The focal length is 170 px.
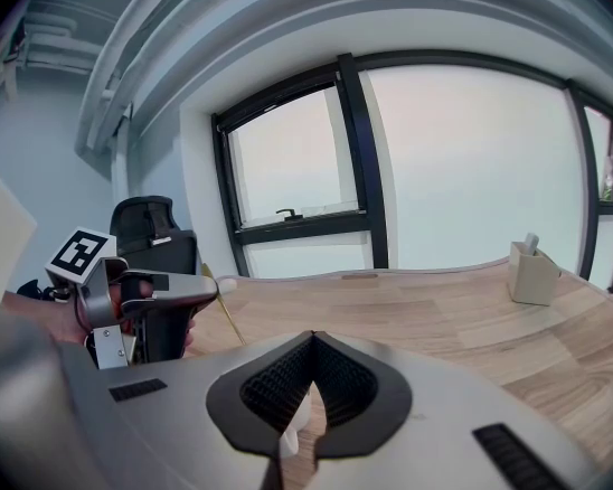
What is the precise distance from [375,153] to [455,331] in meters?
0.71

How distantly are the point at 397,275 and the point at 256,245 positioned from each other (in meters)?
0.86

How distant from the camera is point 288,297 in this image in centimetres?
48.0

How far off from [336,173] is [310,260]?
496 mm

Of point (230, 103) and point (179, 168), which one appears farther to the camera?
point (230, 103)

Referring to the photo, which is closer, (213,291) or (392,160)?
(213,291)

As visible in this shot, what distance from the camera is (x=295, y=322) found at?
0.35 meters

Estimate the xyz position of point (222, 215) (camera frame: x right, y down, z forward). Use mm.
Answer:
(-532, -186, 1008)

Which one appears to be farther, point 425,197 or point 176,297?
point 425,197

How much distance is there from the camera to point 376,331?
0.28 meters

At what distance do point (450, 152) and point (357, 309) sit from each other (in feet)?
2.81

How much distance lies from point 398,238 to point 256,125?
105.8cm

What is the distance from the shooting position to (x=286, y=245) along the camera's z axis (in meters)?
1.00

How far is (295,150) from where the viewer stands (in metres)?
0.87

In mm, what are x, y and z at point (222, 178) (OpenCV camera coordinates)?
(-537, -418, 981)

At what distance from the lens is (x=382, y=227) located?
71.5cm

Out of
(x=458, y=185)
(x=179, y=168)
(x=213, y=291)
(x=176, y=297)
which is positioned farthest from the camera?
(x=179, y=168)

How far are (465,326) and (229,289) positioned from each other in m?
0.68

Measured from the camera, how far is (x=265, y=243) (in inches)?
41.44

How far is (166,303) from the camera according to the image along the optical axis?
13.8 centimetres

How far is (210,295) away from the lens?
183mm

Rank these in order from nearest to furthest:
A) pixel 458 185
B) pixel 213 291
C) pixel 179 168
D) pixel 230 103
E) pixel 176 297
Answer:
pixel 176 297
pixel 213 291
pixel 458 185
pixel 179 168
pixel 230 103

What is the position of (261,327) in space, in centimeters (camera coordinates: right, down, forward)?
(-10.4, 18.5, 35.6)
